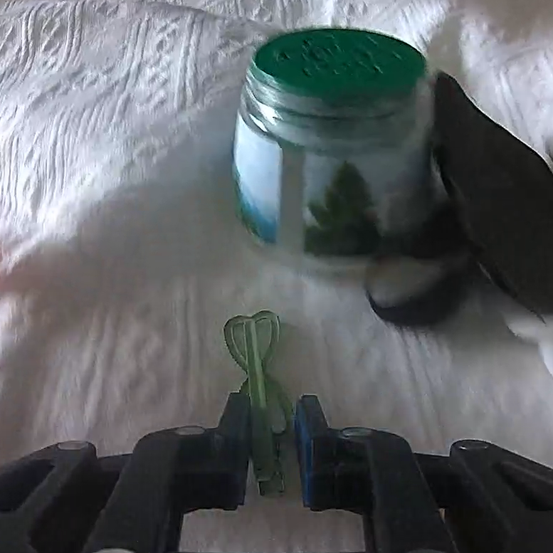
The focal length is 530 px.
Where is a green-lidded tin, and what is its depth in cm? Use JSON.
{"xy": [336, 107], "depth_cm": 16.5}
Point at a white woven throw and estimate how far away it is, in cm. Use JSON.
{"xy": [99, 68], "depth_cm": 27.7}
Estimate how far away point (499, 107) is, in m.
0.282
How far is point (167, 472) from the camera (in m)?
0.078
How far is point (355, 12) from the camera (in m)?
0.329
